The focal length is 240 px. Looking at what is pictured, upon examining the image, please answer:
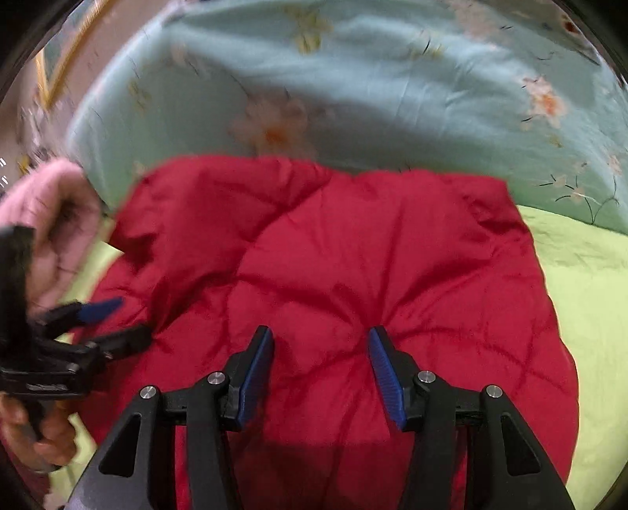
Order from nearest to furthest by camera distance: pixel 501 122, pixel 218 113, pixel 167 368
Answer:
pixel 167 368 → pixel 501 122 → pixel 218 113

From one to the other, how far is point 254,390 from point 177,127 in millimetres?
345

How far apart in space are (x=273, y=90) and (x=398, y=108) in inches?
5.02

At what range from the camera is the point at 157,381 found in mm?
107

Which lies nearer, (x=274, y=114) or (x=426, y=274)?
(x=426, y=274)

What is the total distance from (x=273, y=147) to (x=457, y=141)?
0.676 feet

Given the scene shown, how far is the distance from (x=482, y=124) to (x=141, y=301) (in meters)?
0.33

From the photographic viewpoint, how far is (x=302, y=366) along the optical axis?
0.363 feet

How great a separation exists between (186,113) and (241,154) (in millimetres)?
103

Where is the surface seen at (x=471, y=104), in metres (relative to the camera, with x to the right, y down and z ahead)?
(0.149, -0.159, 0.160)

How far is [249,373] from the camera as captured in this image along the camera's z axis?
0.08 meters

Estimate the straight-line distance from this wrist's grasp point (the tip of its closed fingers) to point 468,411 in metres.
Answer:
0.09

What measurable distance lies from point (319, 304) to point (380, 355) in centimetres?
4.6

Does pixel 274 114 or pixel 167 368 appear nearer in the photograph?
pixel 167 368

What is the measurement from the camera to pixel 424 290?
13.1 cm

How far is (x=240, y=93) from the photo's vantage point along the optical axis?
0.682 feet

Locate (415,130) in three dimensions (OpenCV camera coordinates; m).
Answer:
(0.096, -0.136, 0.197)

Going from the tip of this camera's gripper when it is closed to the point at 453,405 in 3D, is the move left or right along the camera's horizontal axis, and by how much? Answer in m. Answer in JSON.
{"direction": "right", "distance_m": 0.041}

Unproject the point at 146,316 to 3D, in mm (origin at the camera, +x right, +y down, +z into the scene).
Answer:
(-114, 32, 129)

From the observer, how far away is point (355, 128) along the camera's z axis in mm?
215

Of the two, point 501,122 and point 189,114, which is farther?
point 189,114

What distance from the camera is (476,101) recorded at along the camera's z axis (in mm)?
156

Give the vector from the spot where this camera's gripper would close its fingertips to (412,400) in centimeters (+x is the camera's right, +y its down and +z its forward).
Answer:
(3.0, 0.7, -6.2)

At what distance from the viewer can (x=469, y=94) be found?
0.15 metres

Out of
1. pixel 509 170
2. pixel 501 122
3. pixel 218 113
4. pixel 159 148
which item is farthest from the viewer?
pixel 159 148

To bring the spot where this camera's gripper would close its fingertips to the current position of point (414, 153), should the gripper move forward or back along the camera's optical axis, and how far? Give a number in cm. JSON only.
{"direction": "forward", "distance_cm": 9.1}

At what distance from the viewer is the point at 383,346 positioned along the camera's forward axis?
0.313 ft
